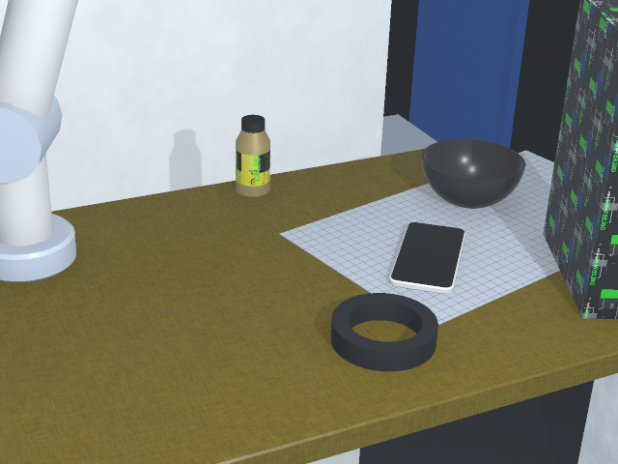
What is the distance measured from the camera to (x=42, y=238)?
1.151 meters

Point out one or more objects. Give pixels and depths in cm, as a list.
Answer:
- bowl (472,166): 139.5 cm

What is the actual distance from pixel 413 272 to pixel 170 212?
1.072 feet

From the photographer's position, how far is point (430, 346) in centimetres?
102.6

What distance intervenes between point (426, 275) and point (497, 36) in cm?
199.7

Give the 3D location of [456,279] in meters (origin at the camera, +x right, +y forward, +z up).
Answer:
(0.166, 1.174, -0.054)

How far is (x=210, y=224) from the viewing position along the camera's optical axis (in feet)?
4.179

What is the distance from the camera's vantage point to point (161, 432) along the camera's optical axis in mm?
922

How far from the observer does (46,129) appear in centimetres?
109.3

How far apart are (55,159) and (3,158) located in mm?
471

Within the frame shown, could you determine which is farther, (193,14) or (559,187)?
(193,14)

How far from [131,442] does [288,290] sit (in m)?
0.294

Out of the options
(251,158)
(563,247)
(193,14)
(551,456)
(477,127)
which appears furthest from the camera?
(477,127)

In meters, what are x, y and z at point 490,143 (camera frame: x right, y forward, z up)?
(0.241, 1.383, 0.118)

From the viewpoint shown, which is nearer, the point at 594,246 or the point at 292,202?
the point at 594,246

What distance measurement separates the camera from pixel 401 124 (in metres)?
3.314

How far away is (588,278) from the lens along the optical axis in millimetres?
1090

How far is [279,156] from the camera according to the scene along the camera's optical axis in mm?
1710
